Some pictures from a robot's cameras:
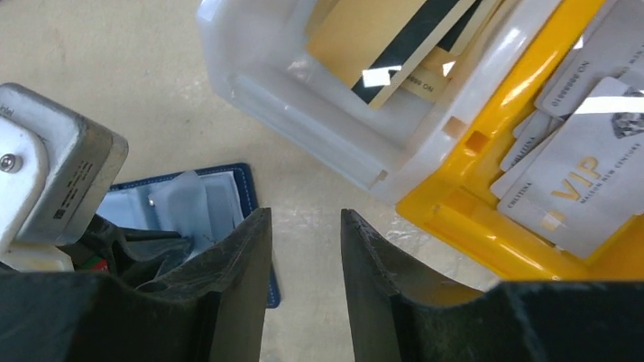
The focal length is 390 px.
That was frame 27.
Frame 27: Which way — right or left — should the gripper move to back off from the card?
left
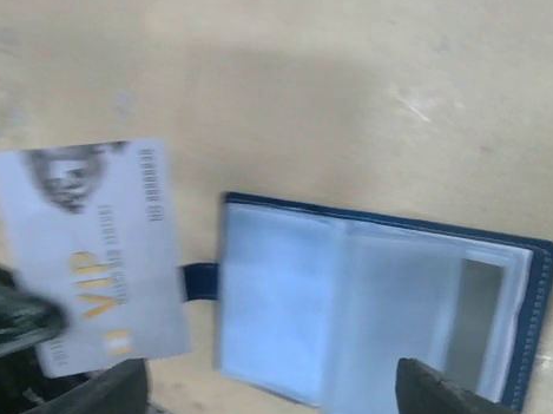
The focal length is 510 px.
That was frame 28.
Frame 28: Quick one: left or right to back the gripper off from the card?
right
